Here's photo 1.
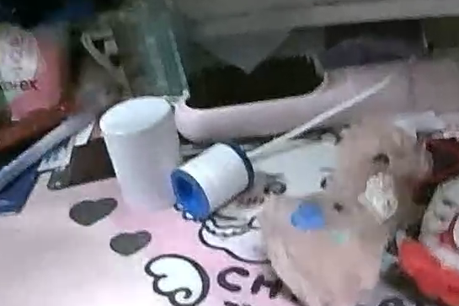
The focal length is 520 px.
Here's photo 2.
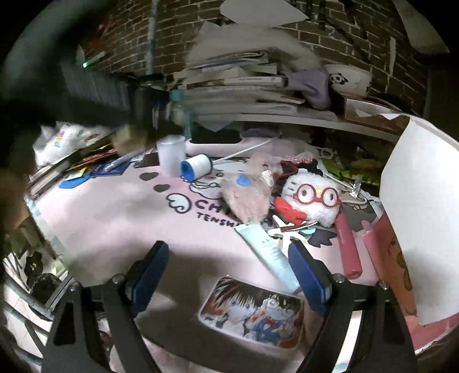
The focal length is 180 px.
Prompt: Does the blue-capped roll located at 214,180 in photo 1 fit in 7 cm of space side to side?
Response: Yes

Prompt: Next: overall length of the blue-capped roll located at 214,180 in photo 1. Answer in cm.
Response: 4.7

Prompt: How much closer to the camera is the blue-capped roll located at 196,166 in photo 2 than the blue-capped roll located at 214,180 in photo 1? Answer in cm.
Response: 4.3

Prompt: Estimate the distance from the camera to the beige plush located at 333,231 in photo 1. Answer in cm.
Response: 19.5

